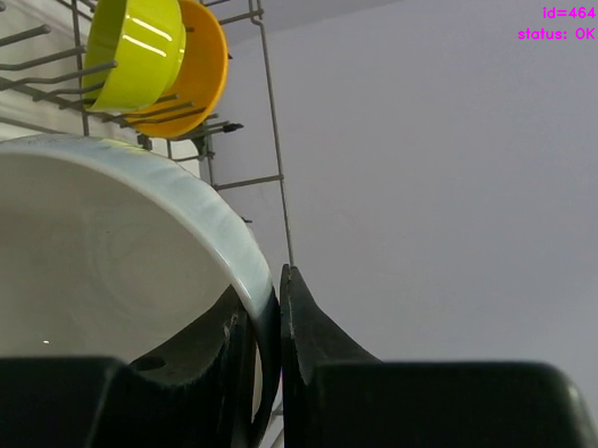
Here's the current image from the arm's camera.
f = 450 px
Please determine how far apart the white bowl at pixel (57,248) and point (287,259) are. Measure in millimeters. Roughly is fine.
536 mm.
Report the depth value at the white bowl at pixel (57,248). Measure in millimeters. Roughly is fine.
152 mm.
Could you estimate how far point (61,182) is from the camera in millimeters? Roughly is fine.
132 mm.
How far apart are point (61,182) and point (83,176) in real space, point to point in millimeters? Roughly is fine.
7 mm.
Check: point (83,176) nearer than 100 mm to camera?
No.
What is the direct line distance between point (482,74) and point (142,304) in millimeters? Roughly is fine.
627 mm.
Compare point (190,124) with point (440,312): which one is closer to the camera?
Point (190,124).
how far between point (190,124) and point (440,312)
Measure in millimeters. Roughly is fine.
426 mm.
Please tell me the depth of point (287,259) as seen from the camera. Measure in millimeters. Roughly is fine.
682 mm.
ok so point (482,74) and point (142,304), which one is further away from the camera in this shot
Point (482,74).
